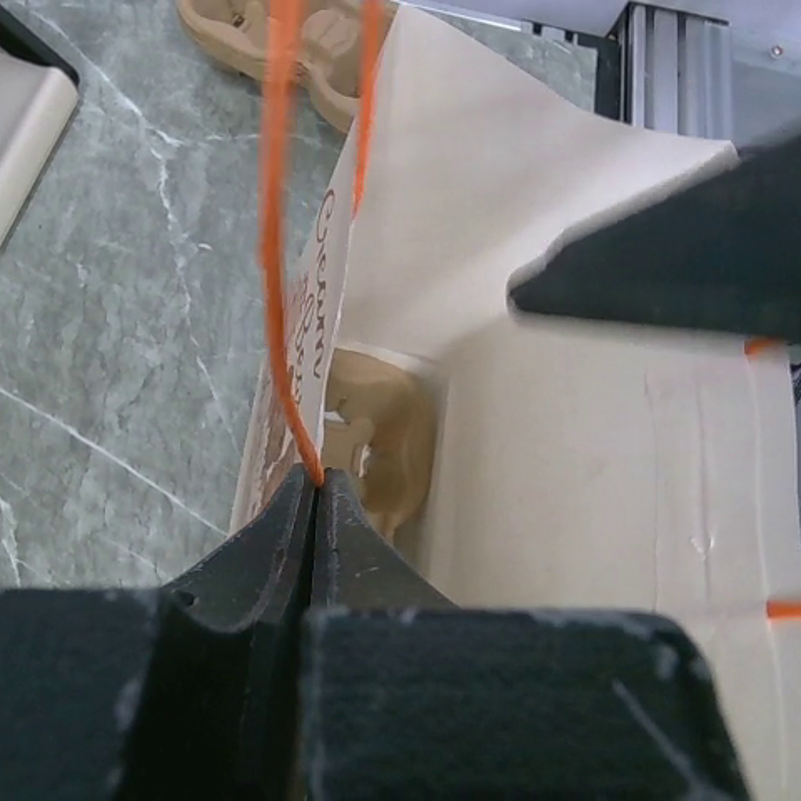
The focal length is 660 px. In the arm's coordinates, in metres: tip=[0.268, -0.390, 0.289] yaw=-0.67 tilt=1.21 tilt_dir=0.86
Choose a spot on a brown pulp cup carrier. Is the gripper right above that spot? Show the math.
Brown pulp cup carrier: pixel (226, 29)
Spot straight below the gripper: (292, 572)
Error right in the image ≈ -0.061 m
Error up in the image ≈ 0.351 m
Image right, in the arm's axes = (cos(yaw), sin(yaw)) = (cos(-0.67), sin(-0.67)) = (0.784, -0.621)
Image up, in the arm's axes = (-sin(yaw), cos(yaw)) = (0.621, 0.784)
Move = error right × image right + error up × image up = -0.061 × (0.784, -0.621) + 0.351 × (0.621, 0.784) = (0.170, 0.313) m
New position = tip + move = (0.268, -0.390) + (0.170, 0.313) = (0.438, -0.077) m
Length of the move = √(0.170² + 0.313²) = 0.356 m
Lined up (within 0.02 m)? 0.356 ≥ 0.02, so no
